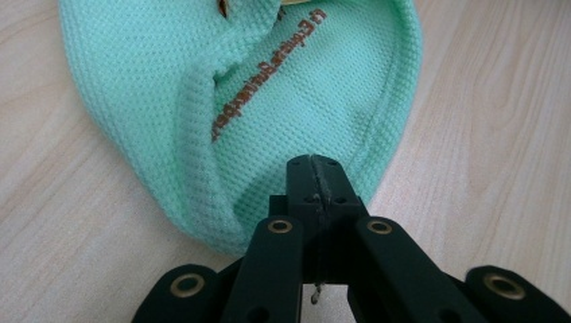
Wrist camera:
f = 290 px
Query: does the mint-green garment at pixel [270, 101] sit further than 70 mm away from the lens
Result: Yes.
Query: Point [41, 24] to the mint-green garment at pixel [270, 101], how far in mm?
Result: 102
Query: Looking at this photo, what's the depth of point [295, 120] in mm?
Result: 104
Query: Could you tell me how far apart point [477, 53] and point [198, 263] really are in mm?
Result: 176
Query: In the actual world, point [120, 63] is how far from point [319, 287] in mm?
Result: 93
